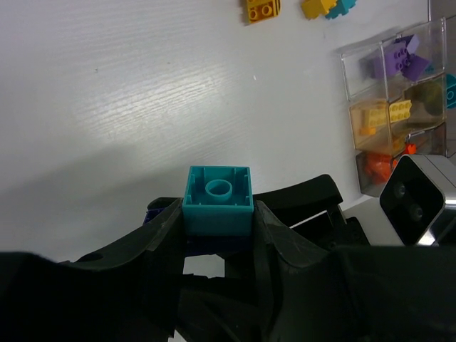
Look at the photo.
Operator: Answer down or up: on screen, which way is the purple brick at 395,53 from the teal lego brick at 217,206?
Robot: up
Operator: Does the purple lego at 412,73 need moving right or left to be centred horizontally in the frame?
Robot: left
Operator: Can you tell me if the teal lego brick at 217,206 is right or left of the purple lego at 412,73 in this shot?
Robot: left
